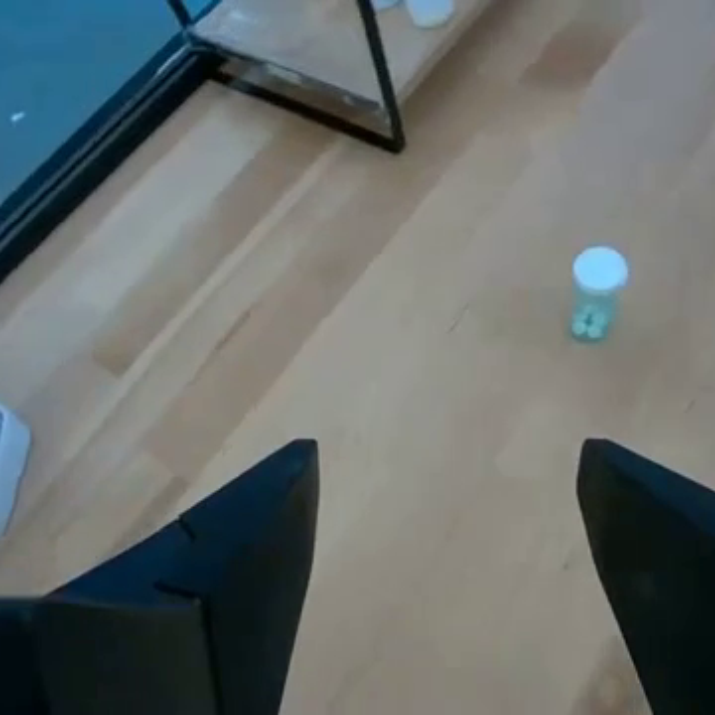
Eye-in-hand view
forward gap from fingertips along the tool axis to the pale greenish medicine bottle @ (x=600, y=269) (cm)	23.1
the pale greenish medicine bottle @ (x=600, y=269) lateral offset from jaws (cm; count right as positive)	+9.9
